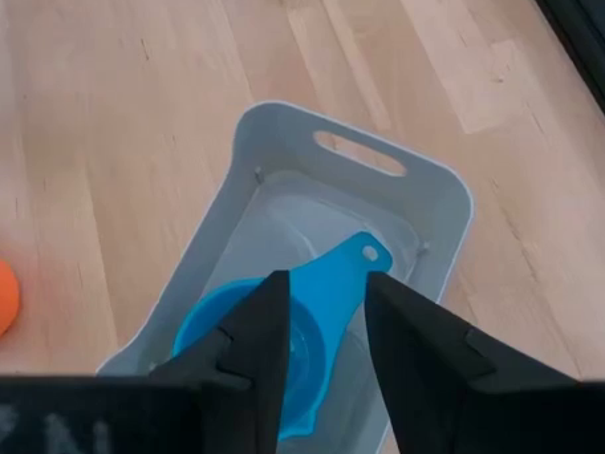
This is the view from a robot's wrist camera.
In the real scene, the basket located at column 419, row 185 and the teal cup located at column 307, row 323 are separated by 10.4 cm, point to point.
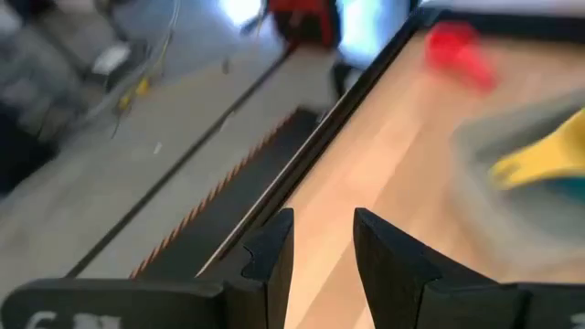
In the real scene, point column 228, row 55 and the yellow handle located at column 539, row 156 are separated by 258.3 cm, point to point.
